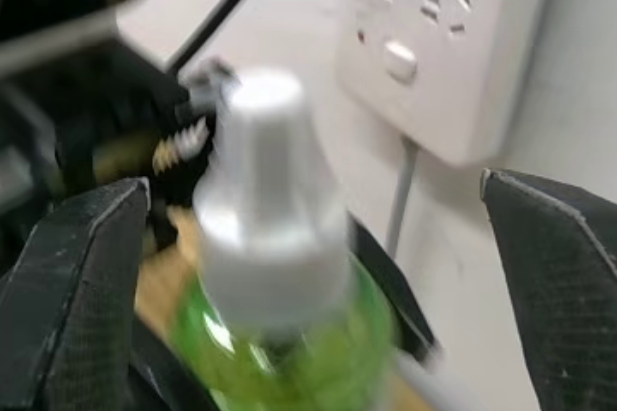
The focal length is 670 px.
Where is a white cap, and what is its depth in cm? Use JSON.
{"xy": [269, 206], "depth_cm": 11.9}
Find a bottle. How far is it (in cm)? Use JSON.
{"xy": [285, 324], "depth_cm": 12.7}
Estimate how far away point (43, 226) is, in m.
0.083
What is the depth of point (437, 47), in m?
0.297
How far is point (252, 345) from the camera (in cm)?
13.0
